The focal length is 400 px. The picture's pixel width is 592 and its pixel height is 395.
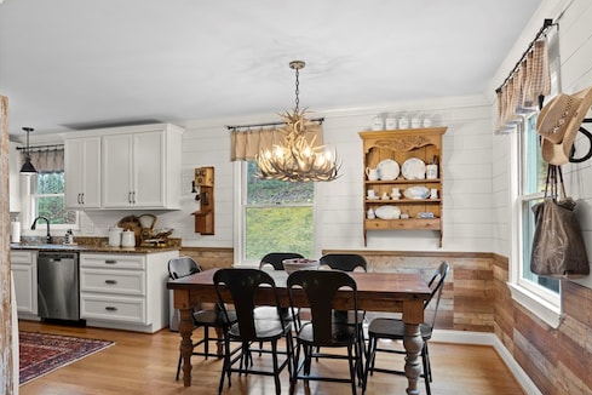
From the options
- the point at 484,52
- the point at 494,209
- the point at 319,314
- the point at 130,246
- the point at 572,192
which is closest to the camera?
the point at 572,192

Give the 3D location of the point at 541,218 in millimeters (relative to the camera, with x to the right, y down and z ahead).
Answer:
(1296, 115, 2140)

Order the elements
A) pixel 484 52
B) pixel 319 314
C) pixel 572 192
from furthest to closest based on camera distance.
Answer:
pixel 484 52
pixel 319 314
pixel 572 192

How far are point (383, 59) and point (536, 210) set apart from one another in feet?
5.27

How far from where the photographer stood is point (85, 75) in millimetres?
3471

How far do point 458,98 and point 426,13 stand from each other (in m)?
1.83

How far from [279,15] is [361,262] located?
7.26ft

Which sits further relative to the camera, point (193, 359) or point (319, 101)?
point (319, 101)

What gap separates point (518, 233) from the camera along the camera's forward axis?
3262 mm

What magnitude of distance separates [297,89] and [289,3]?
1.37m

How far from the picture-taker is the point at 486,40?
2890mm

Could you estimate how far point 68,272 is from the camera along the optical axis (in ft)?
15.0

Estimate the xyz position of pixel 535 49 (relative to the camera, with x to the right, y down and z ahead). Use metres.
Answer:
(1.45, -0.89, 2.50)

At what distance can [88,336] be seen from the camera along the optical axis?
13.8 feet

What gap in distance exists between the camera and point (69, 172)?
5054 mm

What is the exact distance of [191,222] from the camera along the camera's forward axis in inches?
195

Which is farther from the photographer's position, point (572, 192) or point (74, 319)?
point (74, 319)

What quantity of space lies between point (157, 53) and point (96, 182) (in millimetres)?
2555

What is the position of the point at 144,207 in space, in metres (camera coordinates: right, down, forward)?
(-1.82, 0.13, 4.81)

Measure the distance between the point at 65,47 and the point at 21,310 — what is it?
11.4ft

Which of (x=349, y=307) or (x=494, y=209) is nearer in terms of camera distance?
(x=349, y=307)

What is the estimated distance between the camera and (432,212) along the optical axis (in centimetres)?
410

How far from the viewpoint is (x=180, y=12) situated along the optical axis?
8.04 feet
